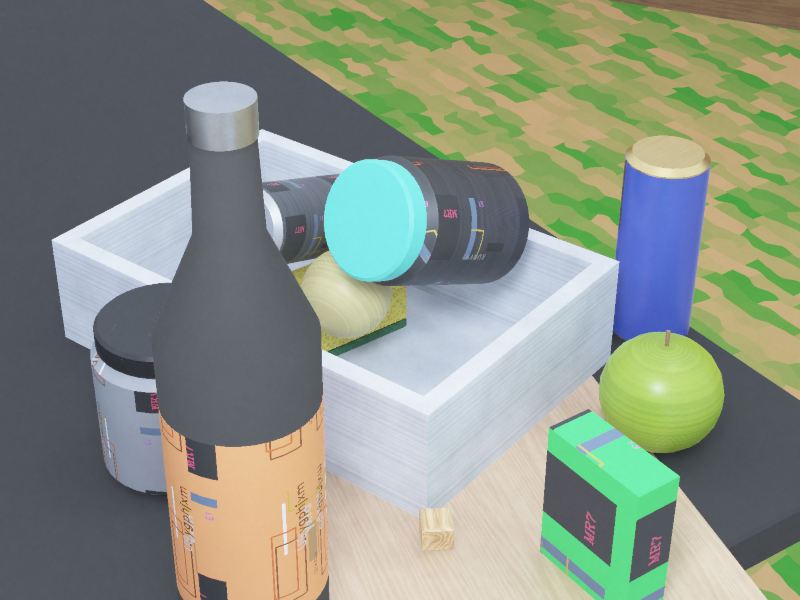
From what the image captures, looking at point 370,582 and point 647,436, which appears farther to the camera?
point 647,436

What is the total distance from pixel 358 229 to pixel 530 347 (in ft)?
0.400

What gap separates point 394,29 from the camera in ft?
12.370

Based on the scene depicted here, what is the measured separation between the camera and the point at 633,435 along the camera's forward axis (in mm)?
869

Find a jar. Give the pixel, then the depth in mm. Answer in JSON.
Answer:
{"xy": [426, 221], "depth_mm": 856}

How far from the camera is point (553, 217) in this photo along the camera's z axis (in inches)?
117.05

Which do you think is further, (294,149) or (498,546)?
(294,149)

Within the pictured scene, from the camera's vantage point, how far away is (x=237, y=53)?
1.386 metres

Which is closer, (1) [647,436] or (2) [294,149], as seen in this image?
(1) [647,436]

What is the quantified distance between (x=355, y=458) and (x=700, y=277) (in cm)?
202.1

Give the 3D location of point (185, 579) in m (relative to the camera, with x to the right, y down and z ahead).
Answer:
(-0.104, 0.135, 0.720)

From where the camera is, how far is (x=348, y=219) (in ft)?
2.881

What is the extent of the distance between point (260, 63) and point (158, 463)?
612mm

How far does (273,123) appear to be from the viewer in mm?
1264

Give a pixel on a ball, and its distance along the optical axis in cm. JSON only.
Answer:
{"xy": [344, 299], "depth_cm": 90.4}

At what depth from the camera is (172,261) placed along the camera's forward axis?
103.7 centimetres

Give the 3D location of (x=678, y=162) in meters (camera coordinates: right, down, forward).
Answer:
(0.172, -0.085, 0.919)

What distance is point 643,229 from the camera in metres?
0.936

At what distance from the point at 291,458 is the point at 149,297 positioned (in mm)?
217
